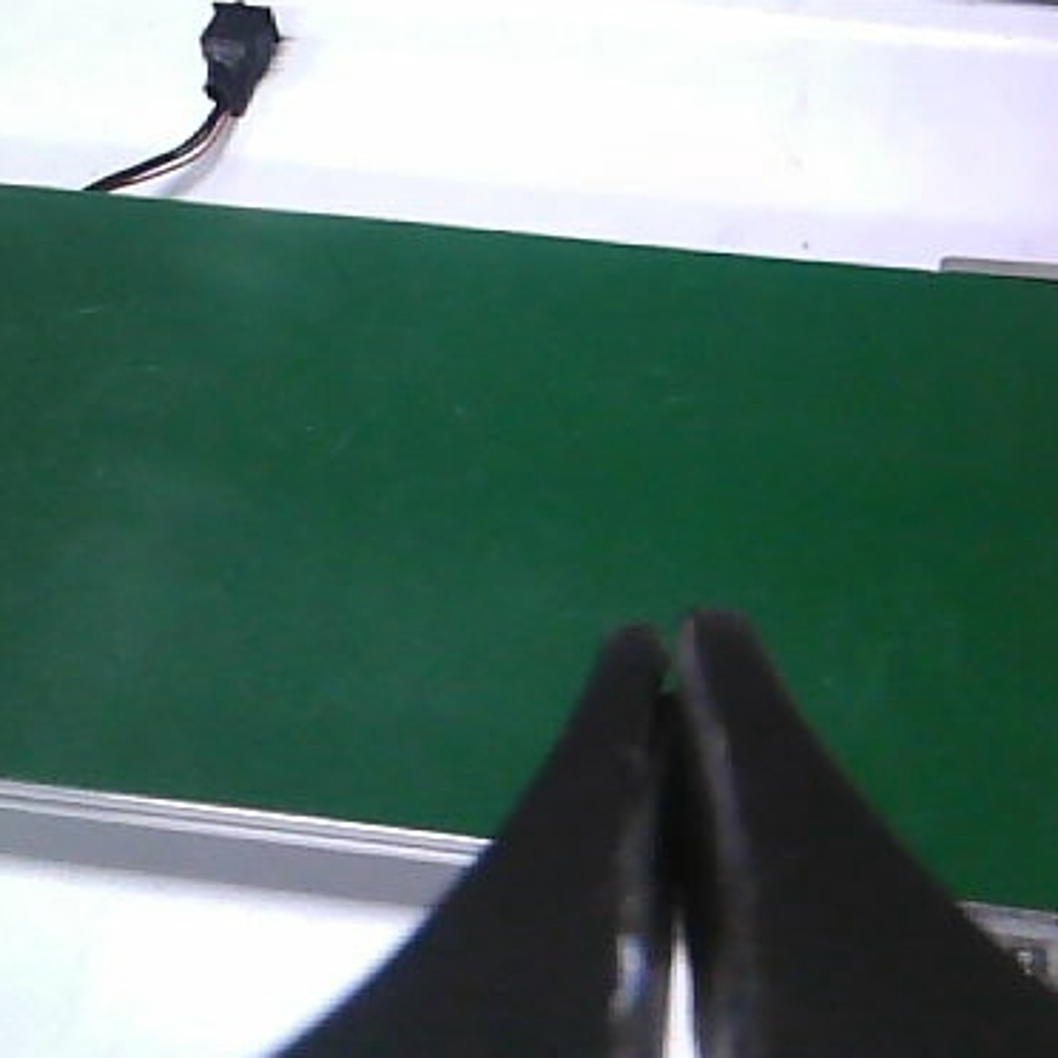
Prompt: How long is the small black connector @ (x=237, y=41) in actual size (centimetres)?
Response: Around 3.6cm, longest side.

